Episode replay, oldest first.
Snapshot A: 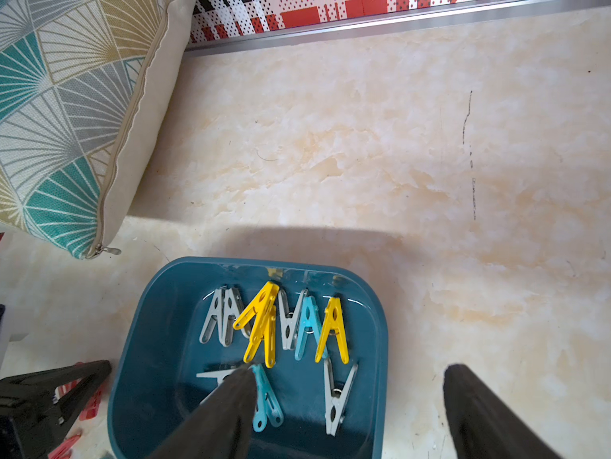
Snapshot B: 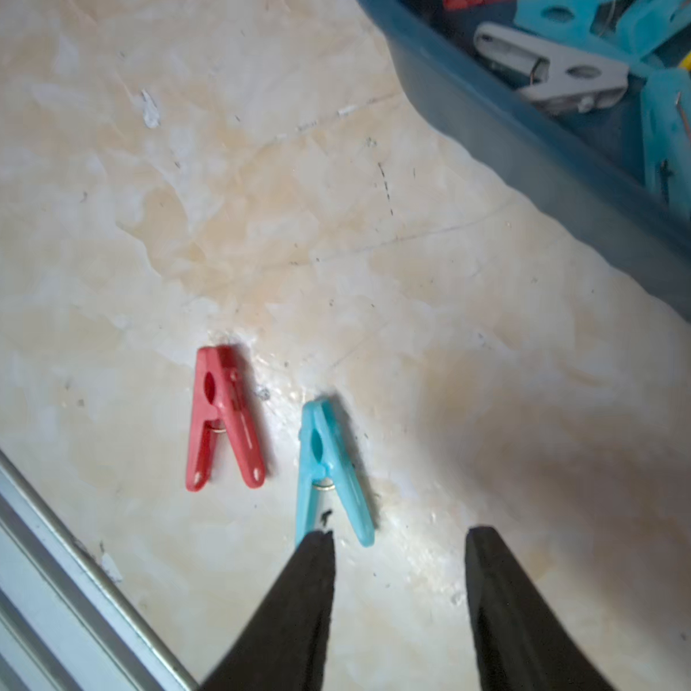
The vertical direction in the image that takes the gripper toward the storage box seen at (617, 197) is up.
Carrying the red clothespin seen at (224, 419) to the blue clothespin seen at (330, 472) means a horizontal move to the right in the frame.
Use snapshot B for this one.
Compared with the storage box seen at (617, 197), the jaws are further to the left in the image.
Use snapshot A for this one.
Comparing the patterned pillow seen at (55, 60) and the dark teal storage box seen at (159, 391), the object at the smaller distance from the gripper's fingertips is the dark teal storage box.
